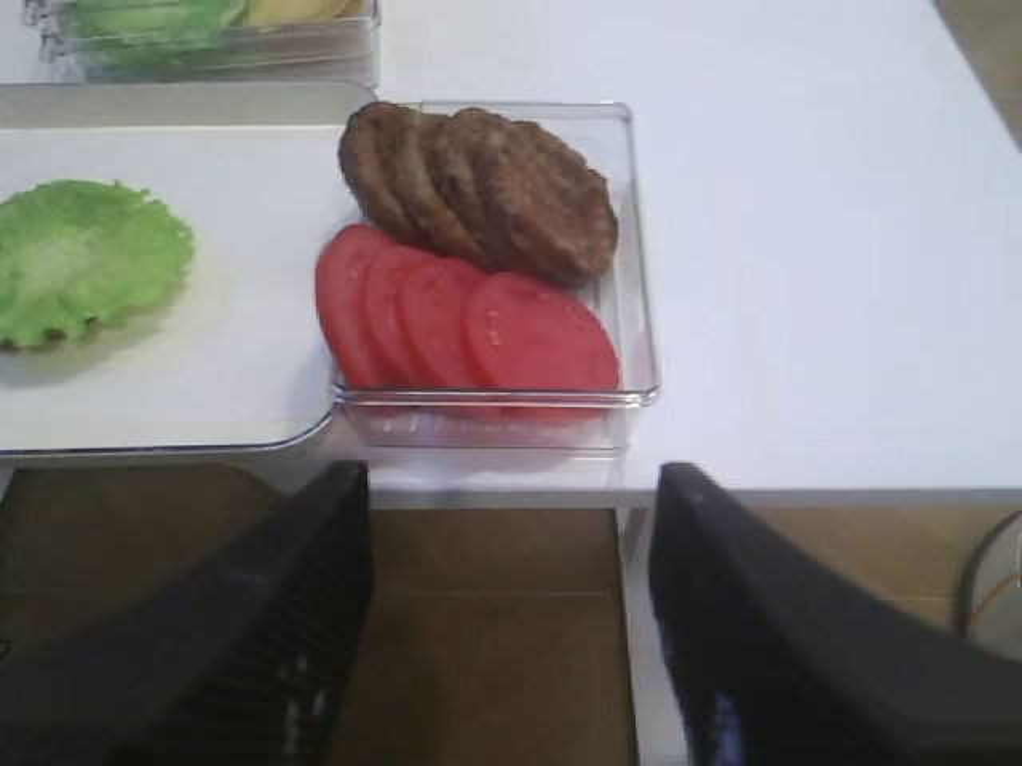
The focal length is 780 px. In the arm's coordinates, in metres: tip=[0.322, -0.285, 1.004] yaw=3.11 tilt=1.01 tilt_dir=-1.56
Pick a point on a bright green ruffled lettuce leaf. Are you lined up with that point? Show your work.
Bright green ruffled lettuce leaf: pixel (93, 251)
Where the gripper would land if lowered straight down: (544, 747)
Error right in the picture ≈ -0.219 m
Error up in the picture ≈ 0.222 m
Picture right, in the arm's axes = (cos(yaw), sin(yaw)) = (cos(3.11), sin(3.11)) = (-1.000, 0.032)
Picture up, in the arm's axes = (-sin(yaw), cos(yaw)) = (-0.032, -1.000)
Move = error right × picture right + error up × picture up = -0.219 × (-1.000, 0.032) + 0.222 × (-0.032, -1.000) = (0.212, -0.229) m
Target = tip + move = (0.322, -0.285) + (0.212, -0.229) = (0.534, -0.514) m
Distance to move = √(0.212² + (-0.229)²) = 0.312 m
Lined up (within 0.02 m)? 0.312 ≥ 0.02, so no
